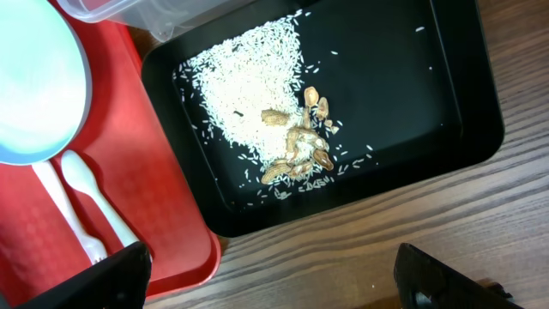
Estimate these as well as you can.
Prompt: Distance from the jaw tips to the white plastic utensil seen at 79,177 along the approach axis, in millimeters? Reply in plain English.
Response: In the gripper's forward direction, the gap from the tips to the white plastic utensil seen at 79,177 measures 193 millimeters.

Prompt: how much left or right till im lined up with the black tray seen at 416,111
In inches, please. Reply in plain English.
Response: The left/right gap between the gripper fingers and the black tray seen at 416,111 measures 5 inches to the right.

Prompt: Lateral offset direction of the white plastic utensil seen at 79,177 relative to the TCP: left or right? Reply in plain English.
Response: To grasp the white plastic utensil seen at 79,177, the jaws have to slide left.

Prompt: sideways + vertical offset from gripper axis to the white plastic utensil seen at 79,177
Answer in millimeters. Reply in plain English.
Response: The sideways and vertical offset from the gripper's axis to the white plastic utensil seen at 79,177 is 214 millimeters to the left and 79 millimeters down.

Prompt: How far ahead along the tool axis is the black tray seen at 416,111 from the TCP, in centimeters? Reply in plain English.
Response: Moving straight along its axis, the tool tip reaches the level of the black tray seen at 416,111 after 18 centimeters.

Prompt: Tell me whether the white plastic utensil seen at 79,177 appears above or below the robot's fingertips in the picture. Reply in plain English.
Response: In the picture, the white plastic utensil seen at 79,177 is above the robot's fingertips.

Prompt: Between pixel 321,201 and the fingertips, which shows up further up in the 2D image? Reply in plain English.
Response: Pixel 321,201 is further up in the 2D image.

